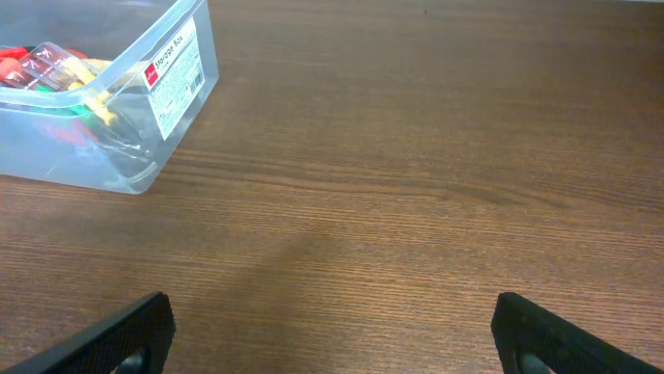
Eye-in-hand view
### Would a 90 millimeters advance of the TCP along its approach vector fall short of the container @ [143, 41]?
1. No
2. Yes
2.

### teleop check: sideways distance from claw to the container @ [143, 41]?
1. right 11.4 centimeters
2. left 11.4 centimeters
2.

